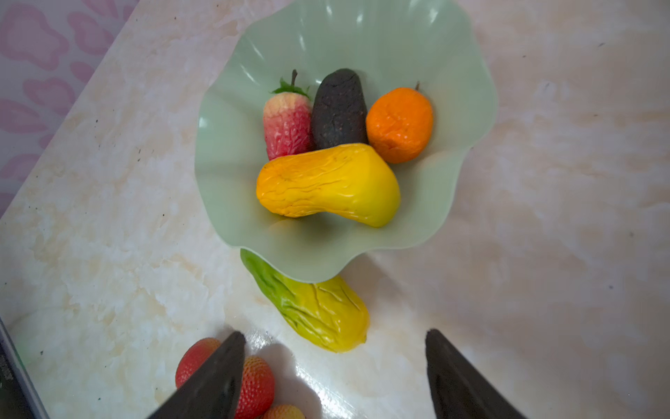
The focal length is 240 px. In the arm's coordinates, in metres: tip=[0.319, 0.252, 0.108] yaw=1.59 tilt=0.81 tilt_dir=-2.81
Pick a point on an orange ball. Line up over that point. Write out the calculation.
Orange ball: at (399, 123)
Spot straight below the gripper: (360, 320)
Gap right in the picture ≈ 0.035 m
Gap up in the picture ≈ 0.121 m
Picture right, in the arm's axes = (cos(yaw), sin(yaw)) = (cos(1.59), sin(1.59)) = (-0.019, 1.000)
Picture up, in the arm's axes = (-sin(yaw), cos(yaw)) = (-1.000, -0.019)
Move = gap right × picture right + gap up × picture up = 0.035 × (-0.019, 1.000) + 0.121 × (-1.000, -0.019) = (-0.122, 0.033) m
Target = tip + move = (0.319, 0.252) + (-0.122, 0.033) = (0.197, 0.285) m
Distance to move = √((-0.122)² + 0.033²) = 0.126 m
Lined up to begin with (within 0.02 m)? 0.126 ≥ 0.02, so no
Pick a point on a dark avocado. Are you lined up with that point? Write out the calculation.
Dark avocado: at (340, 109)
Spot straight below the gripper: (360, 320)
Gap right in the picture ≈ -0.007 m
Gap up in the picture ≈ 0.142 m
Picture right, in the arm's axes = (cos(yaw), sin(yaw)) = (cos(1.59), sin(1.59)) = (-0.019, 1.000)
Picture up, in the arm's axes = (-sin(yaw), cos(yaw)) = (-1.000, -0.019)
Move = gap right × picture right + gap up × picture up = -0.007 × (-0.019, 1.000) + 0.142 × (-1.000, -0.019) = (-0.142, -0.010) m
Target = tip + move = (0.319, 0.252) + (-0.142, -0.010) = (0.177, 0.242) m
Distance to move = √((-0.142)² + (-0.010)²) = 0.142 m
Lined up (within 0.02 m)? 0.142 ≥ 0.02, so no
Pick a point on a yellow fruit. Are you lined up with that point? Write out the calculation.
Yellow fruit: at (340, 179)
Spot straight below the gripper: (360, 320)
Gap right in the picture ≈ -0.001 m
Gap up in the picture ≈ 0.075 m
Picture right, in the arm's axes = (cos(yaw), sin(yaw)) = (cos(1.59), sin(1.59)) = (-0.019, 1.000)
Picture up, in the arm's axes = (-sin(yaw), cos(yaw)) = (-1.000, -0.019)
Move = gap right × picture right + gap up × picture up = -0.001 × (-0.019, 1.000) + 0.075 × (-1.000, -0.019) = (-0.075, -0.002) m
Target = tip + move = (0.319, 0.252) + (-0.075, -0.002) = (0.244, 0.250) m
Distance to move = √((-0.075)² + (-0.002)²) = 0.075 m
Lined up (within 0.02 m)? 0.075 ≥ 0.02, so no
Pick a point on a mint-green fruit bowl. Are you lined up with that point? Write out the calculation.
Mint-green fruit bowl: at (403, 42)
Spot straight below the gripper: (360, 320)
Gap right in the picture ≈ 0.045 m
Gap up in the picture ≈ 0.201 m
Picture right, in the arm's axes = (cos(yaw), sin(yaw)) = (cos(1.59), sin(1.59)) = (-0.019, 1.000)
Picture up, in the arm's axes = (-sin(yaw), cos(yaw)) = (-1.000, -0.019)
Move = gap right × picture right + gap up × picture up = 0.045 × (-0.019, 1.000) + 0.201 × (-1.000, -0.019) = (-0.202, 0.041) m
Target = tip + move = (0.319, 0.252) + (-0.202, 0.041) = (0.117, 0.293) m
Distance to move = √((-0.202)² + 0.041²) = 0.206 m
Lined up (within 0.02 m)? 0.206 ≥ 0.02, so no
